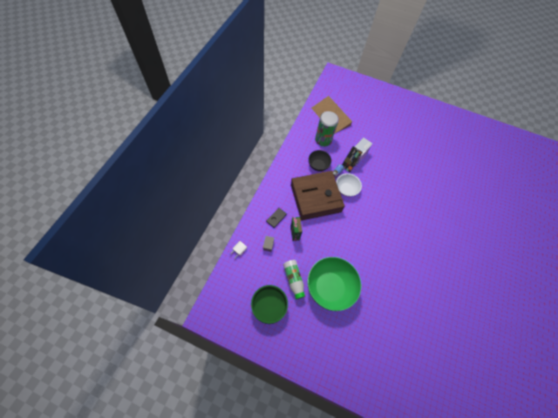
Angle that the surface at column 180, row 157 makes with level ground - 90 deg
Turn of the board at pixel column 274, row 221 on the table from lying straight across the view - 50 deg
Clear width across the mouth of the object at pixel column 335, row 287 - 0.150 metres
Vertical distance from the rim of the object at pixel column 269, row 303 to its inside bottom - 0.038 metres
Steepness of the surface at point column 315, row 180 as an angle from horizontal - 0 deg
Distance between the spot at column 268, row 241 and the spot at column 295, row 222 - 0.103 metres
